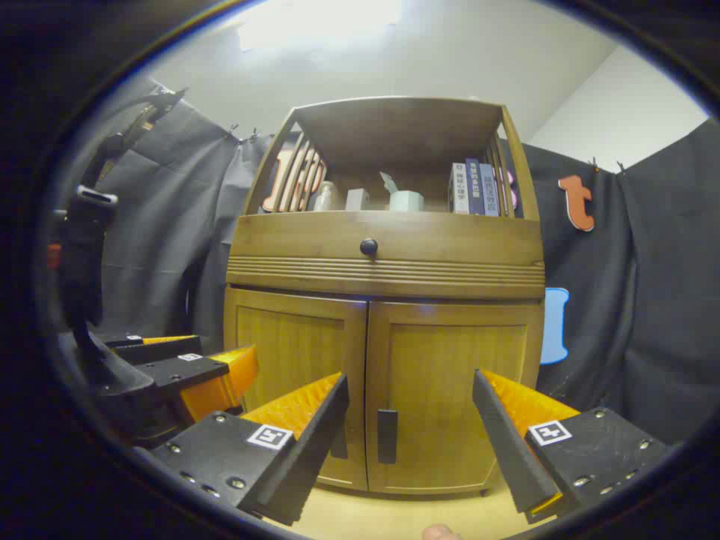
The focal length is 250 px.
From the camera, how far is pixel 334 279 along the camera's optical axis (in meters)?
0.346

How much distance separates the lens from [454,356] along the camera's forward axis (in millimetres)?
292

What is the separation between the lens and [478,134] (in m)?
0.524

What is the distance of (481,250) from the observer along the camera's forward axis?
313 millimetres

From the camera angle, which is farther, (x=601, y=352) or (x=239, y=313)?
(x=601, y=352)

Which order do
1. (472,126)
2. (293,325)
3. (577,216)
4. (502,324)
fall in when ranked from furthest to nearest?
(577,216) → (472,126) → (293,325) → (502,324)

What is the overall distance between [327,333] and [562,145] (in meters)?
2.053

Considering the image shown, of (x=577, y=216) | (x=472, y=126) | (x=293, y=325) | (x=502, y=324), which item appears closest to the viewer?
(x=502, y=324)

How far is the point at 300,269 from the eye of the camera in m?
0.363

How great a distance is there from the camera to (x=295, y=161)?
2.066 feet

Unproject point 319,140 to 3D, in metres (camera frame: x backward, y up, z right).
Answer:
(-0.648, 0.452, -0.146)

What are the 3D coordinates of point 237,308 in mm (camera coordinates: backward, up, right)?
(-375, -72, -215)

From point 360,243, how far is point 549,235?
0.780 metres

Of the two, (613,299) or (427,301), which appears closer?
(427,301)

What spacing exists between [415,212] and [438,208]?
38.7cm

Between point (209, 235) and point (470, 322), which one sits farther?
point (209, 235)

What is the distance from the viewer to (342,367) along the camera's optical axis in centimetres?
32.1

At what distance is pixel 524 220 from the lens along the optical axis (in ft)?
1.021

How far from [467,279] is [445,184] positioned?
532 mm

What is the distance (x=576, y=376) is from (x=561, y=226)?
731 millimetres

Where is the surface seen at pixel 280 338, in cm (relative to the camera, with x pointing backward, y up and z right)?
(-35.0, -11.8, -12.9)

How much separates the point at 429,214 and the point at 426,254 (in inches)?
2.92

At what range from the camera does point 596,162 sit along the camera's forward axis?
769mm
